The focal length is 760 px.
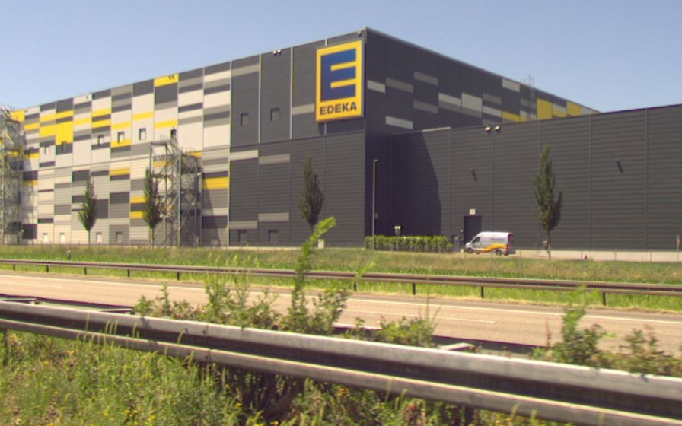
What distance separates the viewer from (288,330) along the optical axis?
1324 centimetres

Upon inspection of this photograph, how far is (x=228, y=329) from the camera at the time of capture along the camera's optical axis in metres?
13.1

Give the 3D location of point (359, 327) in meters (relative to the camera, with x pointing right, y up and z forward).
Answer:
(0.35, -2.07, 14.13)

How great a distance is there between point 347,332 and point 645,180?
7509 cm

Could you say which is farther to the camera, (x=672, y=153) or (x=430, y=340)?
(x=672, y=153)

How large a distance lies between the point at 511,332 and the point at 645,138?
7338cm

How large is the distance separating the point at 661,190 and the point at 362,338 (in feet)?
246

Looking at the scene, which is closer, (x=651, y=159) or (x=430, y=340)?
(x=430, y=340)

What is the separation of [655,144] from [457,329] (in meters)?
72.8

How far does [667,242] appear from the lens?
78944 mm

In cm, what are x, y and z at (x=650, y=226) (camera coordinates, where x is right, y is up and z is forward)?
(3236, -140, 8028)

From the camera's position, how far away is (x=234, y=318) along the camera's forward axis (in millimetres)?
15630

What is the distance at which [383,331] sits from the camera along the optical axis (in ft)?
44.6

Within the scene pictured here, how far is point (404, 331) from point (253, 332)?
111 inches

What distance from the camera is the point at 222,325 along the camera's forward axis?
13.7 metres

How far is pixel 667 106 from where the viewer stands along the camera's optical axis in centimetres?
7946

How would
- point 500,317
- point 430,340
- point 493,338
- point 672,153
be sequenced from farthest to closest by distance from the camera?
point 672,153
point 500,317
point 493,338
point 430,340

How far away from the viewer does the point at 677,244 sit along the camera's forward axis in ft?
258

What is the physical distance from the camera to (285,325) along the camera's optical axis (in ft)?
45.9

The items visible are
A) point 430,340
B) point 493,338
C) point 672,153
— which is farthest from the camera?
point 672,153

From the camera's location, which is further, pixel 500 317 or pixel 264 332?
pixel 500 317

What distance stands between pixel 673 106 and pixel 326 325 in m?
74.6

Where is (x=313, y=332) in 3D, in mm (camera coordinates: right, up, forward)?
(-483, -2024, 13240)
